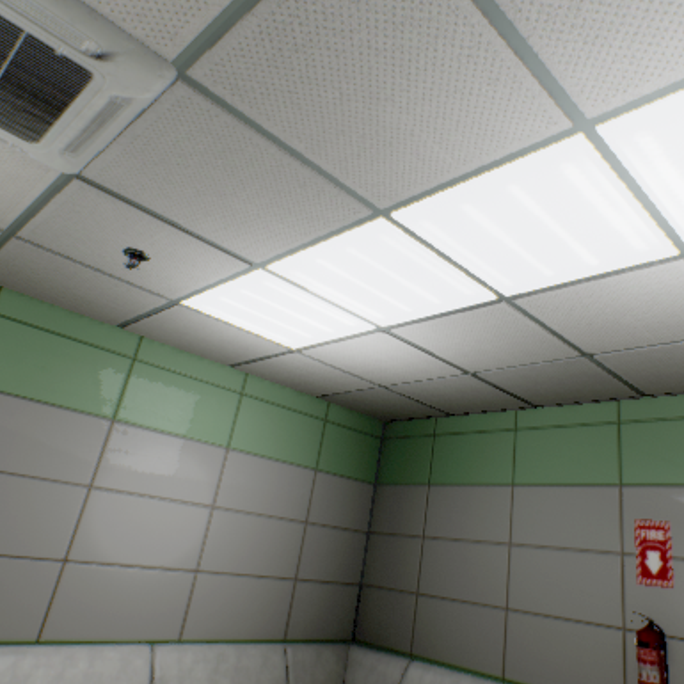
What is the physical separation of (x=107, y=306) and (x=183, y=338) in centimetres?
64

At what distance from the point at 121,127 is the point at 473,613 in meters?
4.55

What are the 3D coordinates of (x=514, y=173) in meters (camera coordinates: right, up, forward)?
(0.68, 0.66, 2.11)

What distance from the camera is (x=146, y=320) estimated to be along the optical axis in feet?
14.9

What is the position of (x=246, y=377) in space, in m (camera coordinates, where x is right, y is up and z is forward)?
(-0.85, -0.31, 5.49)

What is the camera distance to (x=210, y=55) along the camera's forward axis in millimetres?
1893

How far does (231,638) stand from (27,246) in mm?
3474

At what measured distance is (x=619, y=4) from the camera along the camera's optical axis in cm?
139

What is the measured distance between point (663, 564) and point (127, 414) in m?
4.17

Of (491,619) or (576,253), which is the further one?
(491,619)

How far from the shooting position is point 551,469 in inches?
187

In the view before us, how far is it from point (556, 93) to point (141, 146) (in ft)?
5.48

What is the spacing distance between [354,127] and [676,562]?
3714mm

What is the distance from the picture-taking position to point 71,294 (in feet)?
14.0

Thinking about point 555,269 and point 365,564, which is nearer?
point 555,269

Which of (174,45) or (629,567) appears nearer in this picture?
(174,45)

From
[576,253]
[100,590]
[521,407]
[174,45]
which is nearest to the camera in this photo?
[174,45]

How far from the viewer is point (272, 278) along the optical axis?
3.42 meters

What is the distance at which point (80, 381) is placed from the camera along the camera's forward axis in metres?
4.60

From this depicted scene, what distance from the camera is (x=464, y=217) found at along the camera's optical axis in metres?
2.46

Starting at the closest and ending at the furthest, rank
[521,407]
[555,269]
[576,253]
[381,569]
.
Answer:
1. [576,253]
2. [555,269]
3. [521,407]
4. [381,569]

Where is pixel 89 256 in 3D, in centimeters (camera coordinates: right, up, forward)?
(-146, 52, 360)

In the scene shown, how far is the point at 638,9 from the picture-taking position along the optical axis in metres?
1.39
